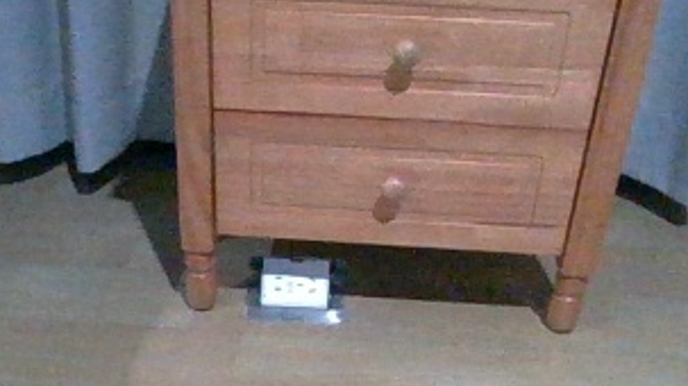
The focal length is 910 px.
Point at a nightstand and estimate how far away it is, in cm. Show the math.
Location: (414, 10)
Opposite edges: (174, 52), (639, 82)
Size in pixels = sqrt((639 - 174)^2 + (82 - 52)^2) = 466 px
Actual size: about 42.9 cm
Depth = focal length * actual size / size in pixels = 910 * 42.9 / 466 = 83.8 cm
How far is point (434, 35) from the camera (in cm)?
82.5
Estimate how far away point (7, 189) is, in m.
1.29
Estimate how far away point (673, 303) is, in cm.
109.1
